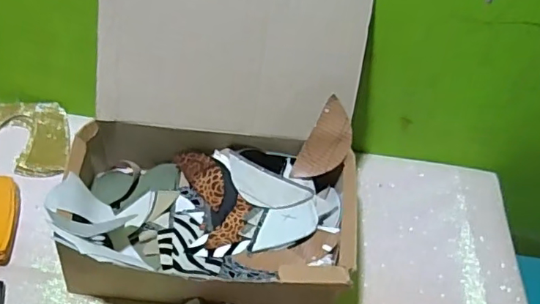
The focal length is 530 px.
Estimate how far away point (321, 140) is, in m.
0.660
